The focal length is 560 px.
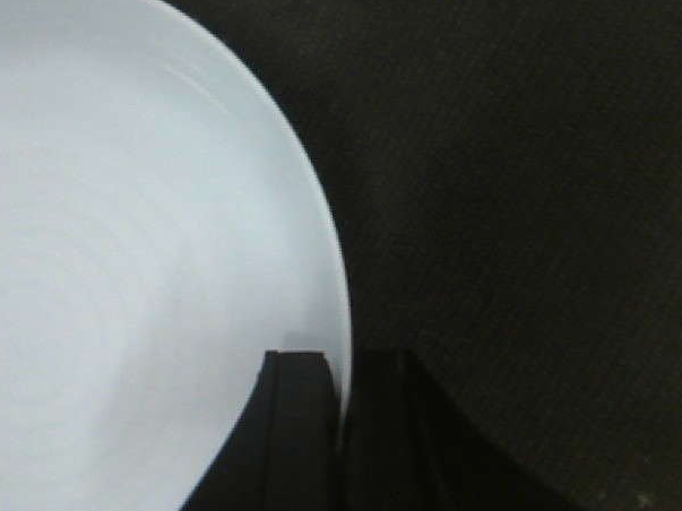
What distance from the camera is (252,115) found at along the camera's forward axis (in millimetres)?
120

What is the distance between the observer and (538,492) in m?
0.07

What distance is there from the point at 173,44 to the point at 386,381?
0.280 feet

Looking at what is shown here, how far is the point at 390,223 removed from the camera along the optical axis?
0.444 ft

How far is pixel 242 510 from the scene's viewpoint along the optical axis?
0.08 metres

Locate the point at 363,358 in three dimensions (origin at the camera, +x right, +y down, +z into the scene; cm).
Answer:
(0.4, 2.0, 10.7)

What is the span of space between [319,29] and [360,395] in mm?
94

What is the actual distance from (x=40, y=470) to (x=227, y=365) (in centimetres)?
6.3

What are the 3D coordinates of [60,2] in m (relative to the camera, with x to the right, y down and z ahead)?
(-0.063, -0.057, 0.124)

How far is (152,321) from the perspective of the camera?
0.15m

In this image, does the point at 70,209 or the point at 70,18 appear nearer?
the point at 70,18

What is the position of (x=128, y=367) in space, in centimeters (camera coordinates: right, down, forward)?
(-5.6, 3.0, 15.0)

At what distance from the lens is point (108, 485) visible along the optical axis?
0.15m

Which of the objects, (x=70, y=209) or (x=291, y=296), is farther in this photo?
(x=70, y=209)

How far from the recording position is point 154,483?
143 millimetres

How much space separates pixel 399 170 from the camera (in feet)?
0.46

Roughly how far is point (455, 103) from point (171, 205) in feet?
0.26

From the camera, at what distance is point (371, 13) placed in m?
0.14

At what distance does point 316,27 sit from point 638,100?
0.08m

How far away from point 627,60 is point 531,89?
0.073ft
